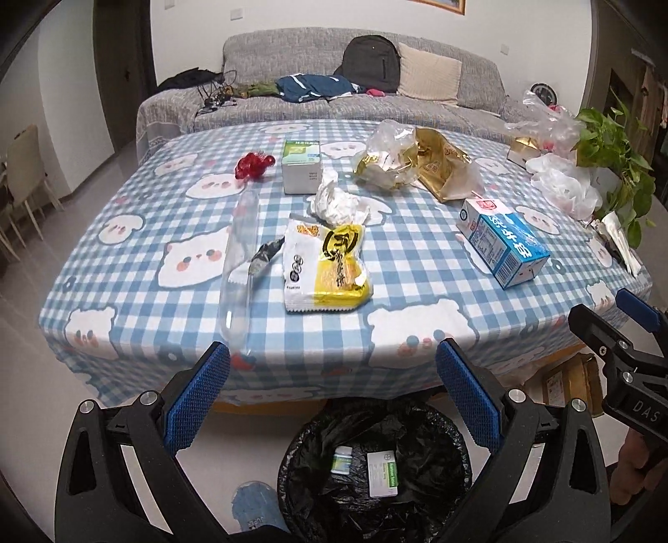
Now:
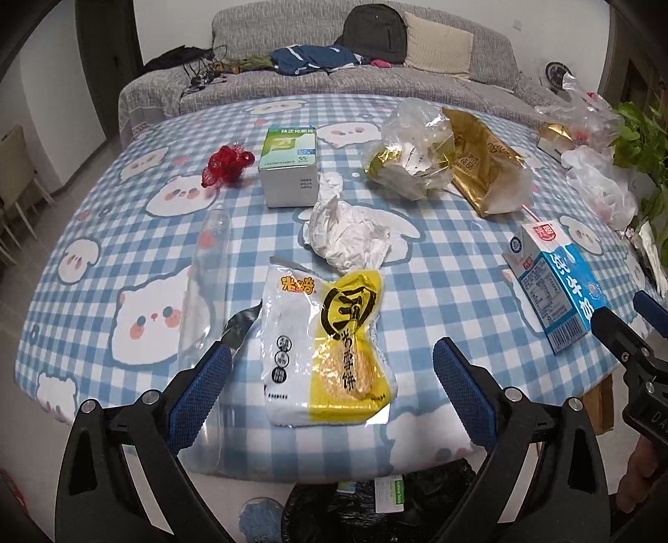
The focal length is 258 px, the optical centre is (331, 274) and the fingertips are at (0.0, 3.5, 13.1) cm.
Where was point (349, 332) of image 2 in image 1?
[340, 252]
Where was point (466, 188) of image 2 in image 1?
[430, 184]
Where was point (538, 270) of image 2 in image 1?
[480, 228]
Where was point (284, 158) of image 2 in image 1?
[298, 159]
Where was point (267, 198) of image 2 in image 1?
[285, 187]
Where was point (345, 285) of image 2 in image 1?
[338, 231]
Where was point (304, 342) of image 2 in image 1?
[311, 260]
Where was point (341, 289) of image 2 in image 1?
[335, 233]
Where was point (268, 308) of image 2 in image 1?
[288, 242]
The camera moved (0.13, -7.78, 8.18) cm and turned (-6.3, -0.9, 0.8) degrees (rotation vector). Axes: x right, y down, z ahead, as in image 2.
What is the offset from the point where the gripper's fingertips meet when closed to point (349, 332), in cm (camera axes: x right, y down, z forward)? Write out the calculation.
Same point in image 1: (340, 252)
Lens distortion: small
With the camera's turn undone = (340, 252) rotated by (6.3, 0.9, -0.8) degrees = (344, 223)
Shift in y = 223 - 332 = -109 px
Pixels from centre = 223 - 274 = -51 px
Depth = (focal length * move down - pixels from centre * move ahead) / shift = (258 * (-7.78) - (-51) * 8.18) / (-109) = (-2007.24 - (-417.18)) / (-109) = -1590.06 / (-109) = 14.6 cm
Right of the camera = (x - centre x) * depth / focal length = (349 - 331) * 14.6 / 258 = 1.0 cm
Down from the camera = (y - centre y) * depth / focal length = (332 - 274) * 14.6 / 258 = 3.3 cm
Offset = (right, down, depth) - fingertips = (1.0, 3.3, 14.6) - (0.0, 3.5, 13.1) = (1.0, -0.2, 1.5) cm
Is that point where the fingertips would close? no
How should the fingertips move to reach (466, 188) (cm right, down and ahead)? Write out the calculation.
Same point in image 1: (430, 184)
Lens distortion: large, but it has little effect on this depth
With the camera's turn undone = (430, 184) rotated by (6.3, 0.9, -0.8) degrees = (438, 149)
Shift in y = 149 - 188 = -39 px
Pixels from centre = 149 - 274 = -125 px
Depth = (focal length * move down - pixels from centre * move ahead) / shift = (258 * (-7.78) - (-125) * 8.18) / (-39) = (-2007.24 - (-1022.5)) / (-39) = -984.74 / (-39) = 25.2 cm
Right of the camera ~ 15.3 cm
Down from the camera ~ -9.7 cm
Offset = (right, down, depth) - fingertips = (15.3, -9.7, 25.2) - (0.0, 3.5, 13.1) = (15.3, -13.2, 12.1) cm
Is that point where the fingertips would close? no
